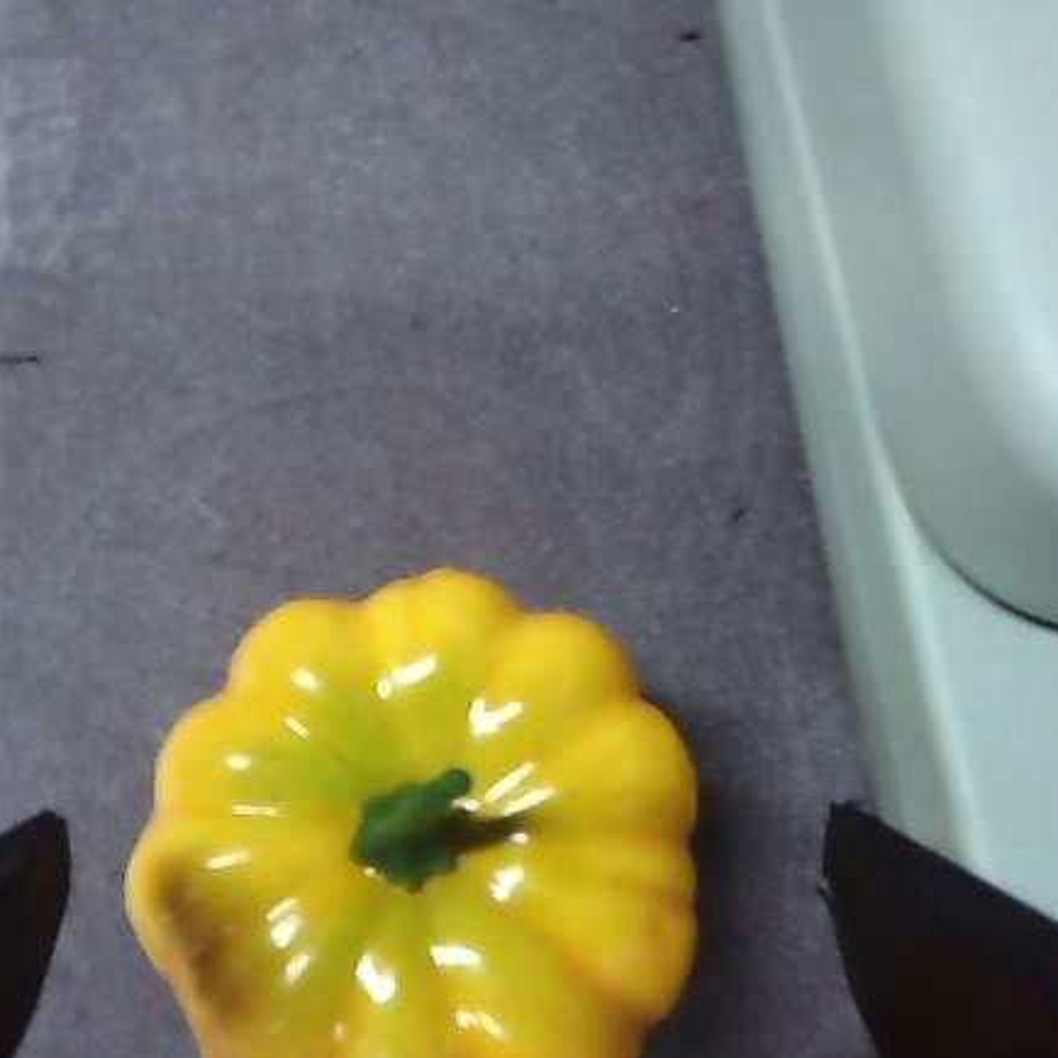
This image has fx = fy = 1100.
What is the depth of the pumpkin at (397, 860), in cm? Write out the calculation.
Actual span ≈ 7.2 cm
Edge pixels: (158, 763), (684, 978)
Apparent span = √((684 - 158)² + (978 - 763)²) = 568 px
Depth = focal length · actual span / apparent span = 1100 · 7.2 / 568 = 13.9 cm
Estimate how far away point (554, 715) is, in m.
0.142
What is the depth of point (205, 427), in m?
0.214
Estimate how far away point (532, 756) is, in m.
0.141
